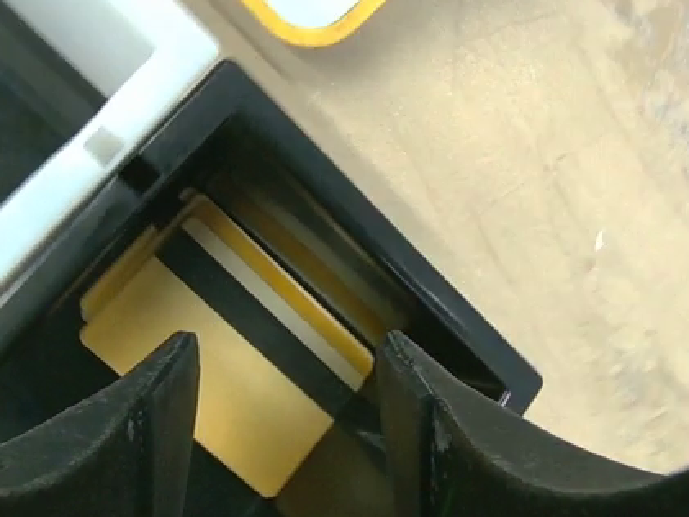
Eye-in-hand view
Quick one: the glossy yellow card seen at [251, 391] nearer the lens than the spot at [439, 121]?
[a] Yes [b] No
a

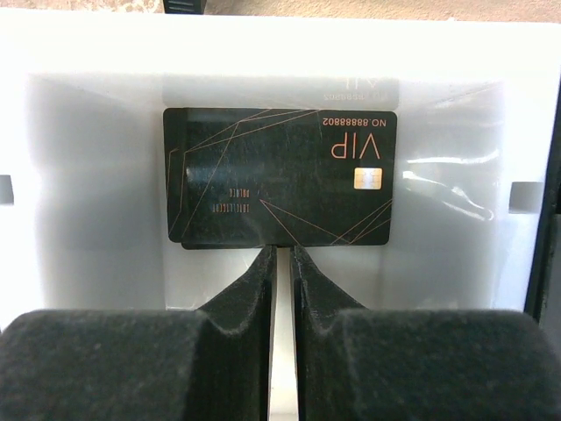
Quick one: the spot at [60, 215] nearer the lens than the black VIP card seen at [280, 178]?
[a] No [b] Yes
b

